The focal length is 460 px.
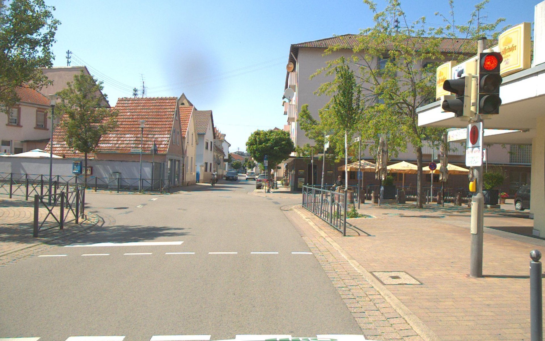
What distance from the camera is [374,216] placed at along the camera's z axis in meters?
14.9

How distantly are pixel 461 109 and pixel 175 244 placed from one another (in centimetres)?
601

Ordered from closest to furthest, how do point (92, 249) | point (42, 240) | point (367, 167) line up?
point (92, 249) < point (42, 240) < point (367, 167)

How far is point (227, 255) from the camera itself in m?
8.13

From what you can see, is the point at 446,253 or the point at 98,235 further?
the point at 98,235

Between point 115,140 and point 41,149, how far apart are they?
1070 centimetres

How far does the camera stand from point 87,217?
1551 cm

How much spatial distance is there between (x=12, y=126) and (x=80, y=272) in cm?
4334

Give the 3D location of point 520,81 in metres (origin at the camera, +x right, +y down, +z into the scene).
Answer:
(4.39, -1.49, 8.27)

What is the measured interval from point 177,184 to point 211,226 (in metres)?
29.2

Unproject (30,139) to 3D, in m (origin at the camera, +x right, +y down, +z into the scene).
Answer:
(-24.42, -2.66, 45.48)

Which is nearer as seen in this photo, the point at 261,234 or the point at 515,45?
the point at 515,45

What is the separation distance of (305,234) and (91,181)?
1074 inches

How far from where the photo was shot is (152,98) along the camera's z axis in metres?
41.3

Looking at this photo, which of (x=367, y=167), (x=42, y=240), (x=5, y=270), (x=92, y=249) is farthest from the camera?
(x=367, y=167)

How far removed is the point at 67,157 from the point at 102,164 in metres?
7.70

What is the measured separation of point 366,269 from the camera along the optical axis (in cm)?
707

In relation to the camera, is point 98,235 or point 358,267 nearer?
point 358,267

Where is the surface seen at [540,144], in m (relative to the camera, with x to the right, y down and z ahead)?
(6.21, -0.51, 10.81)

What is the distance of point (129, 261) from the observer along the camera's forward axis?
7.53m

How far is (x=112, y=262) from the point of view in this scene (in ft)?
24.5

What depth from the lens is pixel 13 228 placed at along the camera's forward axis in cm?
1187

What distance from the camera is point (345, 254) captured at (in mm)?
8255
